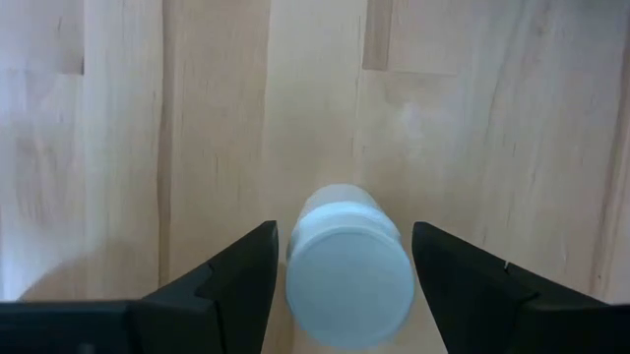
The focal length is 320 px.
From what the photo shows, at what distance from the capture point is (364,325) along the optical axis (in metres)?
0.088

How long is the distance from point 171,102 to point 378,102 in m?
0.099

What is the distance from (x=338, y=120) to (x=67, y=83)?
133 mm

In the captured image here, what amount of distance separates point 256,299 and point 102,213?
0.407ft

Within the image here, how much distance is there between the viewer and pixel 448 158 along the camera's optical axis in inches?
5.90

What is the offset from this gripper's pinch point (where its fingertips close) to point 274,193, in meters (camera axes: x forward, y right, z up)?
(0.046, -0.031, 0.013)

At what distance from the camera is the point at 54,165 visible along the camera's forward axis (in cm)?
15.9

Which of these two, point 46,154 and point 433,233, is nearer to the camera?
point 433,233

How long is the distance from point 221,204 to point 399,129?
0.093 m

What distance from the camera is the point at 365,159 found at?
0.498 ft

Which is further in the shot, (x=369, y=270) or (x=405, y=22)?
(x=405, y=22)

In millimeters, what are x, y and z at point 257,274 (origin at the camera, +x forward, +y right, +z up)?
(80, -15, -24)

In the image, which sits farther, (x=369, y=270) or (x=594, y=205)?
(x=594, y=205)

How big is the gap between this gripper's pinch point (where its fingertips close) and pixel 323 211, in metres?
0.013

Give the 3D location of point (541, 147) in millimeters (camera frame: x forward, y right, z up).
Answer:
(147, 105, 16)

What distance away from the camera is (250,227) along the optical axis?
15.8 centimetres

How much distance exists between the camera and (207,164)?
0.509 ft

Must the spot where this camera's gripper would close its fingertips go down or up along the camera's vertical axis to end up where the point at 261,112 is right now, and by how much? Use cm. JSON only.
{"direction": "up", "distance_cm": 5.1}

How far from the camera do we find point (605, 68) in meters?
0.142

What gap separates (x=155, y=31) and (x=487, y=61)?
0.155 meters

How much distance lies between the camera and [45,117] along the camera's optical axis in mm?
156

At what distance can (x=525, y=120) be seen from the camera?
5.76 inches

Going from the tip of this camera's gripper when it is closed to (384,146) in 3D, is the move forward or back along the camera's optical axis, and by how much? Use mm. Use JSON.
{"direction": "forward", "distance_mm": 41}

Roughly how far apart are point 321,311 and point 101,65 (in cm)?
15.4

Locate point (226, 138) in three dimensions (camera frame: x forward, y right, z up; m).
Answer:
(0.153, -0.044, 0.020)
